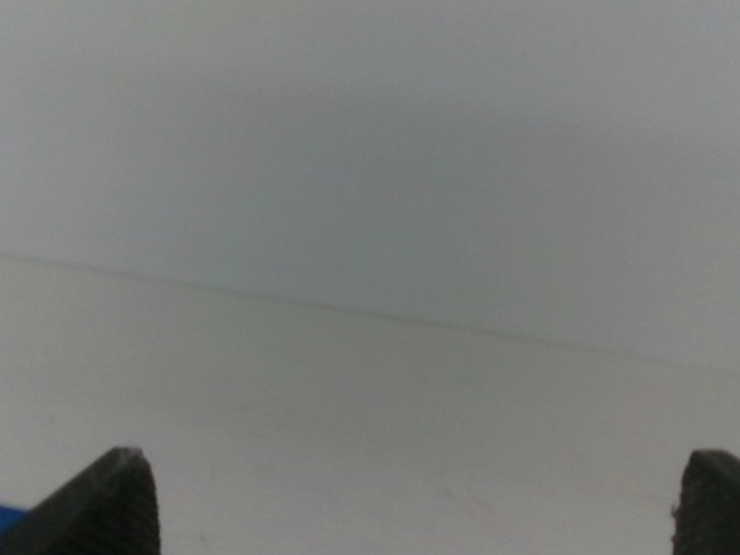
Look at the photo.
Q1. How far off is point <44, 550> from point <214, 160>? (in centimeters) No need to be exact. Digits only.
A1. 60

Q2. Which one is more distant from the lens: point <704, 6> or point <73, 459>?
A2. point <704, 6>

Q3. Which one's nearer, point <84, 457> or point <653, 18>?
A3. point <84, 457>

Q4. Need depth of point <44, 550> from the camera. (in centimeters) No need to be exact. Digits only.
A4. 8

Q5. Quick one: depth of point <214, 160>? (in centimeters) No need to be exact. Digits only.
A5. 66

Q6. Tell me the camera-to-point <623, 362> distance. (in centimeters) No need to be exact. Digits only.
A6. 66

